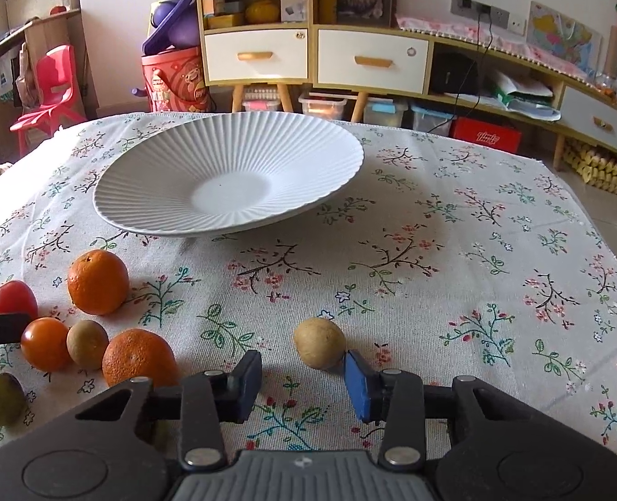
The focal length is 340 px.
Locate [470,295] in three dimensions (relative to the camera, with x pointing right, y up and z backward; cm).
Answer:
(10.6, -2.8, -20.2)

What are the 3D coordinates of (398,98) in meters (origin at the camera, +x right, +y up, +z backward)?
(0.328, 0.565, -1.130)

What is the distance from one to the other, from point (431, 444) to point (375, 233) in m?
0.156

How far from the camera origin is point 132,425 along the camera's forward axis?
0.059 meters

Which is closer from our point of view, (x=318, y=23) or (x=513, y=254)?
(x=513, y=254)

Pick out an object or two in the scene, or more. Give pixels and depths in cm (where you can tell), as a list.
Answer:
- white ribbed plate (232, 175): 29.5 cm
- green fruit (0, 400)
- red bucket (175, 79): 109.6 cm
- small tan fruit (319, 343): 15.1 cm
- red chair (52, 88): 109.1 cm
- red tomato (14, 298): 15.7 cm

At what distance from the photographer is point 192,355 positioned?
0.535ft

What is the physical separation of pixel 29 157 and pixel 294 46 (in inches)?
35.16

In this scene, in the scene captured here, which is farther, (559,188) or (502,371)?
(559,188)

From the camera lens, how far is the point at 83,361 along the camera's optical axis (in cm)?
14.3

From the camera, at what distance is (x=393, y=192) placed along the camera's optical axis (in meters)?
0.295

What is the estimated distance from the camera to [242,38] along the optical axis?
976 mm

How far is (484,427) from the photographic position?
5.8 cm

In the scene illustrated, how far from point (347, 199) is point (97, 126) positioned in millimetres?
393

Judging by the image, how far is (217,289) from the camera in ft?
0.648

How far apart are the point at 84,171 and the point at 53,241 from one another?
14.2 cm

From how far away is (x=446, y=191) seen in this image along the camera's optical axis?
0.301m

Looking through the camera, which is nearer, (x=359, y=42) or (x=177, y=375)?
(x=177, y=375)
